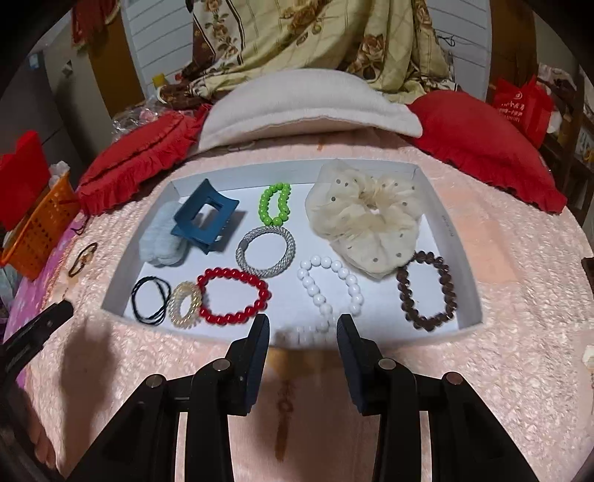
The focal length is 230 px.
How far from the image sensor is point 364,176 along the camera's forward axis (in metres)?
0.220

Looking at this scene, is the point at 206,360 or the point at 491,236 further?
the point at 491,236

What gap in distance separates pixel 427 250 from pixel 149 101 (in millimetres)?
1110

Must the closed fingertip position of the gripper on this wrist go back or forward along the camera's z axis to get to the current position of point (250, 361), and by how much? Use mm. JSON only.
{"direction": "back", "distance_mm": 49}

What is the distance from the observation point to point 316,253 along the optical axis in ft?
0.690

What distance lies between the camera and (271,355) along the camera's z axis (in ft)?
0.532

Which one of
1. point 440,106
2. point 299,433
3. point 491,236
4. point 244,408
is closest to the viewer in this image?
point 244,408

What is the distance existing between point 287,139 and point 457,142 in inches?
12.00

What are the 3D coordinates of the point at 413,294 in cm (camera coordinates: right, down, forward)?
(9.6, 2.6, 17.5)

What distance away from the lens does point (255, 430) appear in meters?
0.128

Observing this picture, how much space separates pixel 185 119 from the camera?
353 mm

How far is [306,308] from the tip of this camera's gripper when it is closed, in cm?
5.2

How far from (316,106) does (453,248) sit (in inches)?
11.10

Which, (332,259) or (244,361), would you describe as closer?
(244,361)

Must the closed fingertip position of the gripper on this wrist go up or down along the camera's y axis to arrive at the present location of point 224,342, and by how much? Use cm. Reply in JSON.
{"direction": "down", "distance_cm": 2.7}

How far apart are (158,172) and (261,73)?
1.912 feet

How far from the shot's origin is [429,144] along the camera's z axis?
0.994 ft

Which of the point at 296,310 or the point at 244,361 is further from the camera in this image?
the point at 296,310

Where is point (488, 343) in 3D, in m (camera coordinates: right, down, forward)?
(0.162, 0.069, 0.137)

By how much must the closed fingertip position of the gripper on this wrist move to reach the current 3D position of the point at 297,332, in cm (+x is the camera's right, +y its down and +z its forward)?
(-0.2, 1.6, 4.0)

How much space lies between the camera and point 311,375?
0.151 m

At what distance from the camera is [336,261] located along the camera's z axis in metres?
0.200

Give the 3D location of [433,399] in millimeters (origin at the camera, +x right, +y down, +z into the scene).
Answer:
(49, 49, 62)

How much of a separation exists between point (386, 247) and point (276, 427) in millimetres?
161

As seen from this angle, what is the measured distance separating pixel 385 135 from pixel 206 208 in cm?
33.0

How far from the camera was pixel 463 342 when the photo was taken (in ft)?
0.472

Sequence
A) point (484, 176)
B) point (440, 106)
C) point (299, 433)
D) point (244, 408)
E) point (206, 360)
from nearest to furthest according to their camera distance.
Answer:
point (244, 408)
point (299, 433)
point (206, 360)
point (484, 176)
point (440, 106)
